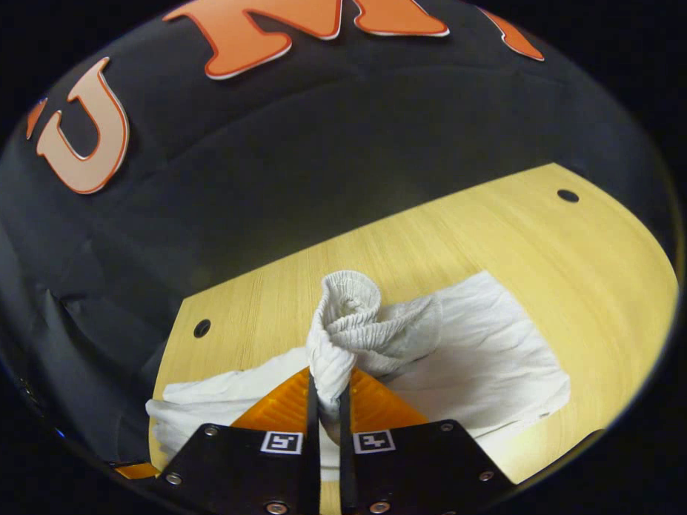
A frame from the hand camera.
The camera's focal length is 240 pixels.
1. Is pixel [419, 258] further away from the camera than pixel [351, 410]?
yes
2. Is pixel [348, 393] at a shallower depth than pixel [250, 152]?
yes
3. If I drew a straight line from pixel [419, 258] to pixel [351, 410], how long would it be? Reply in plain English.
About 0.359m, straight-line.
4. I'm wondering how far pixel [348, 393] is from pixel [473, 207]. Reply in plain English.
It's about 0.516m.
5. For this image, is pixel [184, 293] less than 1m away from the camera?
yes
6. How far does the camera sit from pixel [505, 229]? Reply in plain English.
Estimated at 0.389m.
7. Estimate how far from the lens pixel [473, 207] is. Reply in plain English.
I'd estimate 0.473m.
